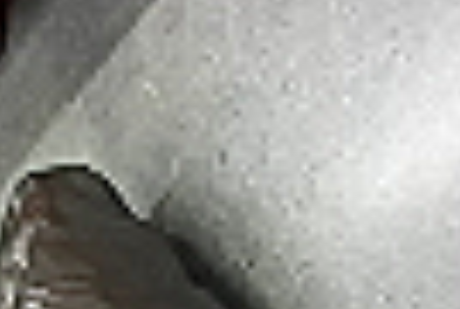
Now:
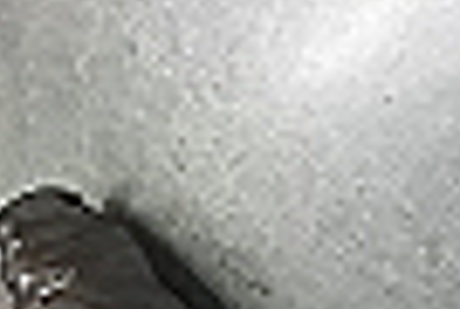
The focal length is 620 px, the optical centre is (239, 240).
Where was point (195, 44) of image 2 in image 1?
[282, 160]
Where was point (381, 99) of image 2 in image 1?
[443, 231]
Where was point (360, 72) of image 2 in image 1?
[427, 205]
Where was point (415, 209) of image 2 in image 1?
out of view
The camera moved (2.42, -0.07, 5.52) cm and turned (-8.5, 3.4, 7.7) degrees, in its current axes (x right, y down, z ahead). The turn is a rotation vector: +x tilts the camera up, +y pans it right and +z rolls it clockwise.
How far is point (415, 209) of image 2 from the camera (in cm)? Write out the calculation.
Same point in image 1: out of view, so can't triangulate
Estimated depth ≈ 40.7 cm
